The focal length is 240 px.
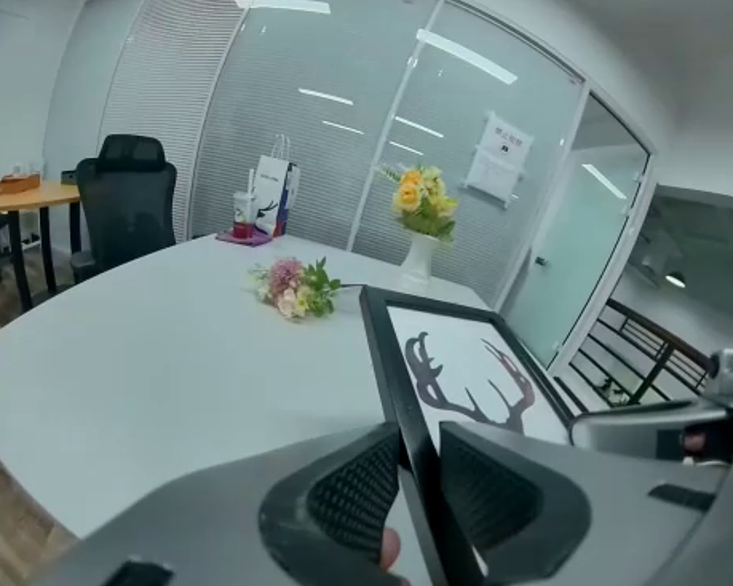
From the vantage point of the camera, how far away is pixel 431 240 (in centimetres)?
41.9

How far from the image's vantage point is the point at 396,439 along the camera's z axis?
0.10 meters

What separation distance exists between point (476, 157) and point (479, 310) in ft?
4.38

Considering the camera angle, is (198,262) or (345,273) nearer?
(198,262)

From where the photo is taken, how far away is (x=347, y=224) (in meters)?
1.35

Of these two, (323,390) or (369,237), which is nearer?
(323,390)

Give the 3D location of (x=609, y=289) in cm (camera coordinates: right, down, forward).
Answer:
(188.5, -4.1, 130.5)

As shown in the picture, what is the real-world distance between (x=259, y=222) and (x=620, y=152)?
8.271ft

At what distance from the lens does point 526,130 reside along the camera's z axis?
3.468 ft

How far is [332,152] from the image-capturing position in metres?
1.21

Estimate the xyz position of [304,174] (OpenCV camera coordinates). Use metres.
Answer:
(-0.355, -0.642, 1.263)

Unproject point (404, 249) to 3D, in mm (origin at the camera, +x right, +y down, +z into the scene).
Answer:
(220, -255, 1387)

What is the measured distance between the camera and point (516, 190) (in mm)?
1198

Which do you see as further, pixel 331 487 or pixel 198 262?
pixel 198 262

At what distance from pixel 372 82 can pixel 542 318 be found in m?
2.27

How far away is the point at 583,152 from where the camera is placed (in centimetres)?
139.8

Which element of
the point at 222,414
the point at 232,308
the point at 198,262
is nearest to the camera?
the point at 222,414

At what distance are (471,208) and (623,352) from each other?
5.765 feet

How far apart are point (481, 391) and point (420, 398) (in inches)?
1.65

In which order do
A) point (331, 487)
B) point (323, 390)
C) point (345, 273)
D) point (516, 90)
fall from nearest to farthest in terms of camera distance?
point (331, 487) < point (323, 390) < point (345, 273) < point (516, 90)

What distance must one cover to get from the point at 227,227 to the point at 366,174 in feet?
2.89

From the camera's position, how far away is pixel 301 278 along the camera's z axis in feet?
1.46

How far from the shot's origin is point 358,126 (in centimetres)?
115.4
